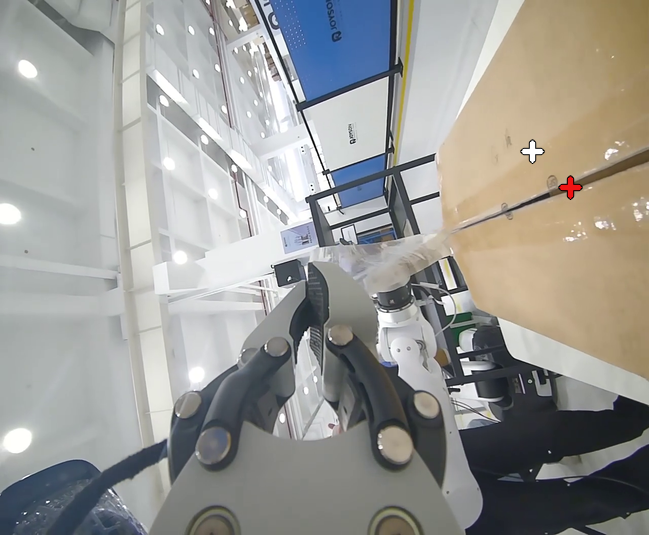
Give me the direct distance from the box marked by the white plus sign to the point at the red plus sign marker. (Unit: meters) 0.04 metres
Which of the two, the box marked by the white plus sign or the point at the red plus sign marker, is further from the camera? the box marked by the white plus sign
